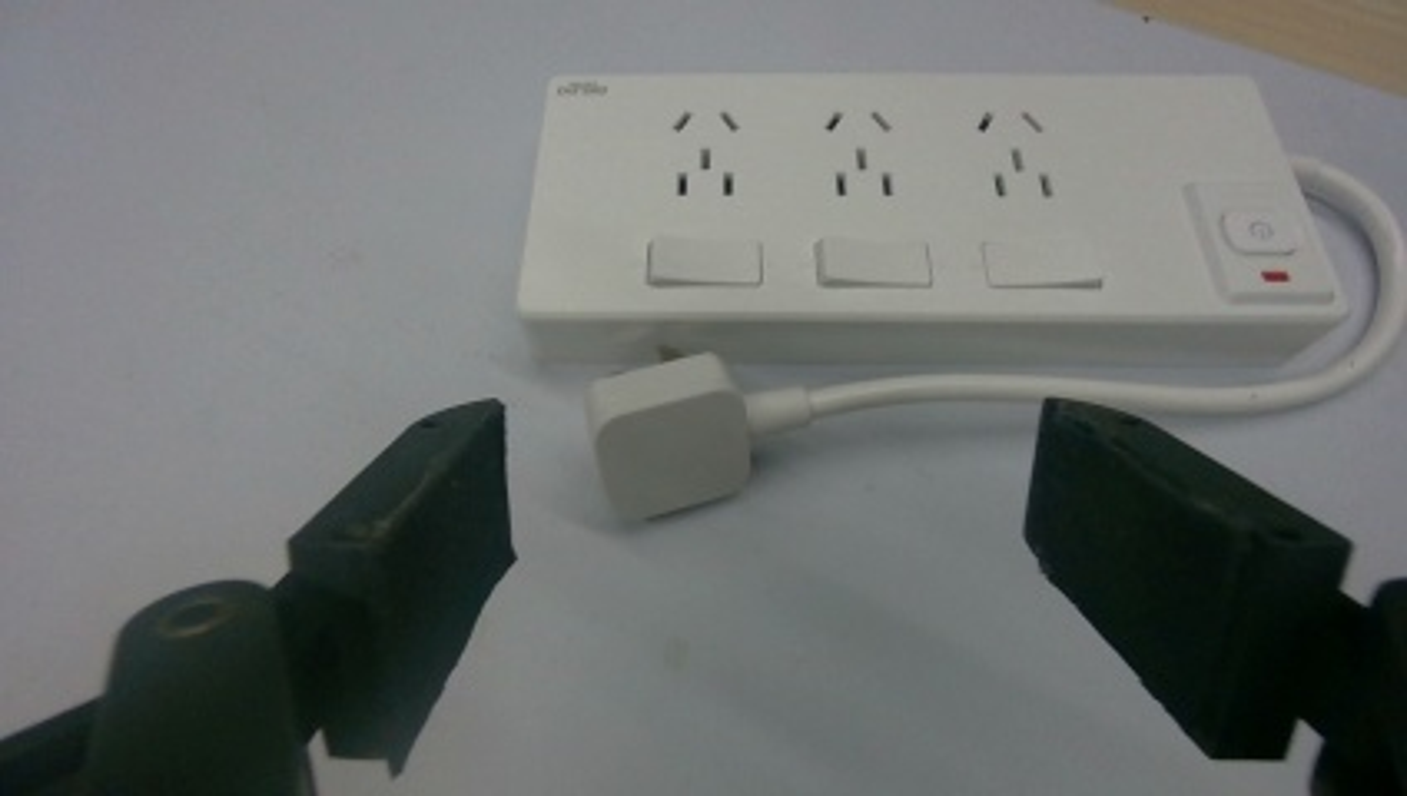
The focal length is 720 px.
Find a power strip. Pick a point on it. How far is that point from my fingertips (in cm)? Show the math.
Where the fingertips would meet: pixel (759, 439), depth ≈ 11.2 cm
Power strip: pixel (904, 207), depth ≈ 19.6 cm
Ahead = object depth - fingertip depth = 19.6 - 11.2 = 8.4 cm
Right of the fingertips ≈ 4.6 cm
Down from the fingertips ≈ -5.8 cm
Distance = √(ahead² + right² + down²) = √(8.4² + 4.6² + (-5.8)²) = 11.2 cm
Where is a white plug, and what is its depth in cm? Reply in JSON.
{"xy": [665, 432], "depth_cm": 16.4}
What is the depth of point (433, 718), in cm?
16.5
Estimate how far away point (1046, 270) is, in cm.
18.6
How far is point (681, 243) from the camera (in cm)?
19.0
